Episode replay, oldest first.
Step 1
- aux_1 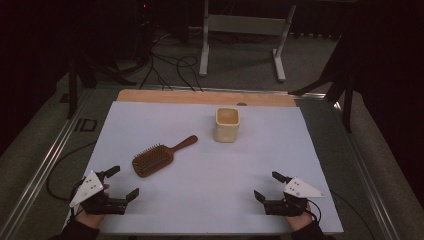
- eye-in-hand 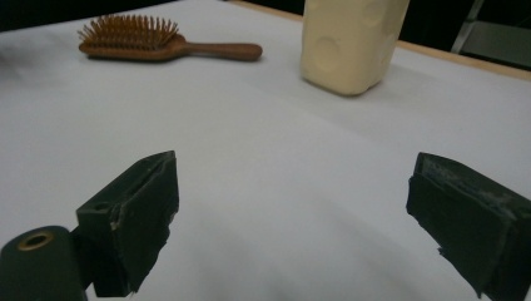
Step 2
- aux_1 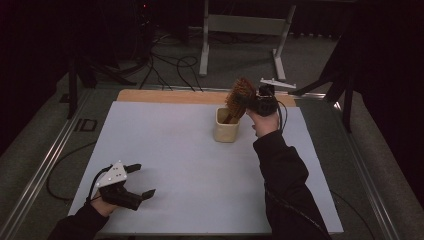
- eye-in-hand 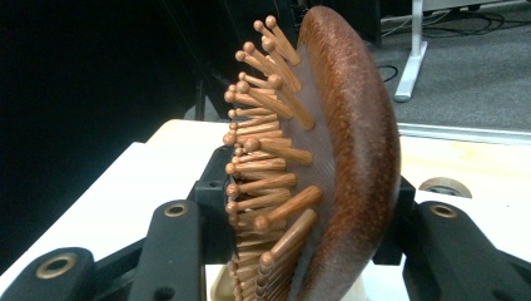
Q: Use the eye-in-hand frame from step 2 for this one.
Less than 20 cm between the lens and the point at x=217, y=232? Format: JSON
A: {"estimate": true}
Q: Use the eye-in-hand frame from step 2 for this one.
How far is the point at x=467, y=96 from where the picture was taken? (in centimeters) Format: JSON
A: {"estimate_cm": 115.7}
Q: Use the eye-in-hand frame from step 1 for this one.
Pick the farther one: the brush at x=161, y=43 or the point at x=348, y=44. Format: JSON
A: {"estimate": "brush at x=161, y=43"}
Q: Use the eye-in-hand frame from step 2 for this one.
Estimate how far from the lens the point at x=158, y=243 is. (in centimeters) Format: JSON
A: {"estimate_cm": 6.3}
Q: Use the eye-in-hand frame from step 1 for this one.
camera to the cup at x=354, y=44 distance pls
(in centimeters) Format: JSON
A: {"estimate_cm": 24.8}
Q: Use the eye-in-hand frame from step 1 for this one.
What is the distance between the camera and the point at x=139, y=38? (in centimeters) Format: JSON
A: {"estimate_cm": 34.5}
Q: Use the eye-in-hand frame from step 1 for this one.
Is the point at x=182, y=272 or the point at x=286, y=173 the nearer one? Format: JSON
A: {"estimate": "point at x=182, y=272"}
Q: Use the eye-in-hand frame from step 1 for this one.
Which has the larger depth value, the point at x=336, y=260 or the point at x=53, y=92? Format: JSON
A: {"estimate": "point at x=53, y=92"}
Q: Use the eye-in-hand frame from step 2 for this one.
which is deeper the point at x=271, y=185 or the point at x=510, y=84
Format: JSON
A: {"estimate": "point at x=510, y=84"}
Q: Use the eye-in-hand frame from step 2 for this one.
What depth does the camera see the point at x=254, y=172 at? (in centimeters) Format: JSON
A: {"estimate_cm": 9.2}
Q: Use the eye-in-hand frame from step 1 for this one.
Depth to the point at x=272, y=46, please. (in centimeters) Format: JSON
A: {"estimate_cm": 40.0}
